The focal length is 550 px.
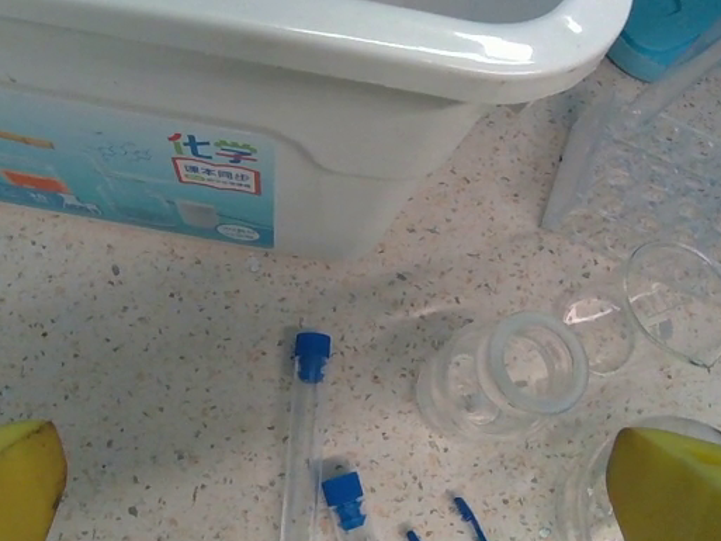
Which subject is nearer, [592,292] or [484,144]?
[592,292]

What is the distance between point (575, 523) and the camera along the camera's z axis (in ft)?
0.80

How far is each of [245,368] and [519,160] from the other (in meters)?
0.19

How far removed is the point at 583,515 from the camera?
24.4cm

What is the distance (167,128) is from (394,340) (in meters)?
0.15

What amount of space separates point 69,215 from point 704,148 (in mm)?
354

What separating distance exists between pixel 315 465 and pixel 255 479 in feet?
0.09

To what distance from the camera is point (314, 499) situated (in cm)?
22.9

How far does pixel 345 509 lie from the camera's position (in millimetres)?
221

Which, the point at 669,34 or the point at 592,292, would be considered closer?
the point at 592,292

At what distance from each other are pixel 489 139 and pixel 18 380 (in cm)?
26.3

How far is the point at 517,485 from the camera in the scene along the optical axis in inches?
9.63

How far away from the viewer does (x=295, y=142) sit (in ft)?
0.50

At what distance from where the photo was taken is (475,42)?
103 millimetres

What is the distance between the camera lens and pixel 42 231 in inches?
9.83

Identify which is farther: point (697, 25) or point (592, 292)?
point (697, 25)

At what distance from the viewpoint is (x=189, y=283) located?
253 millimetres

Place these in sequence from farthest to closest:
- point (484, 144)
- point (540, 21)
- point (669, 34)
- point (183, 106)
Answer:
point (669, 34) → point (484, 144) → point (183, 106) → point (540, 21)

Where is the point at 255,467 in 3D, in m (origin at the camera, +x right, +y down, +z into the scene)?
(-0.045, 0.083, 0.230)

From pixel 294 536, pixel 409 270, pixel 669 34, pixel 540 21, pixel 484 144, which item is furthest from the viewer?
pixel 669 34

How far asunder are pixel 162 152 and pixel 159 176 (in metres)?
0.02

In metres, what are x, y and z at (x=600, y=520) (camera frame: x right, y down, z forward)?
(0.103, 0.108, 0.244)

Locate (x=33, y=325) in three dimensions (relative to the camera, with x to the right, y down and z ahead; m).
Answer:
(-0.146, 0.025, 0.234)
